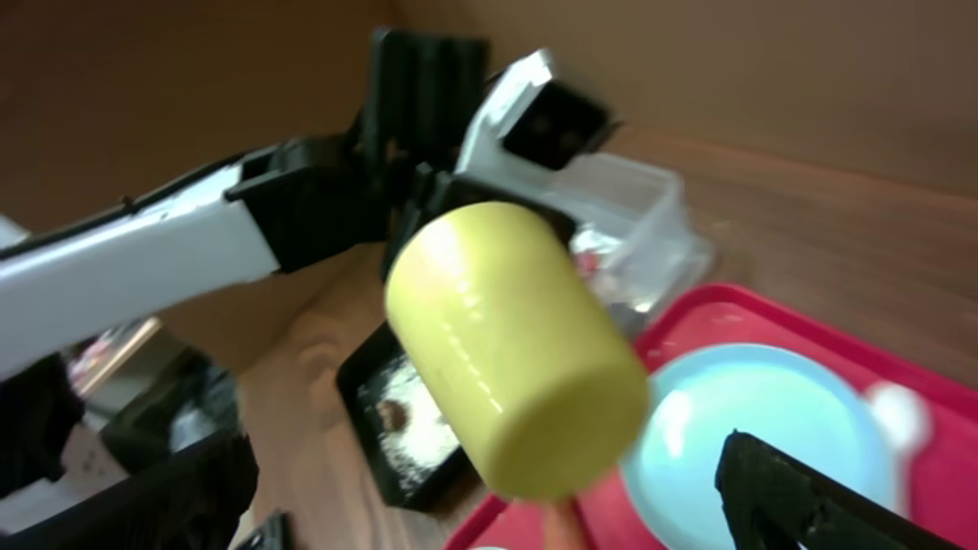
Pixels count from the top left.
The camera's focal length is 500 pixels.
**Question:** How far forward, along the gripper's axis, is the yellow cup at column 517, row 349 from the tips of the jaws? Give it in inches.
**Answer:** About 1.8 in, forward only.

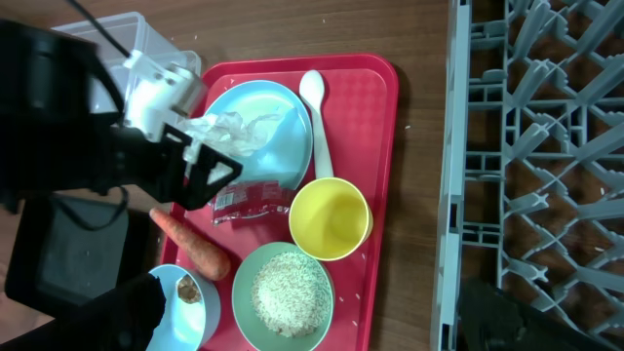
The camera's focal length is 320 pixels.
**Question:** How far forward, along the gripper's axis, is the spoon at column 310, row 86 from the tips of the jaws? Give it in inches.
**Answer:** About 13.5 in, forward only.

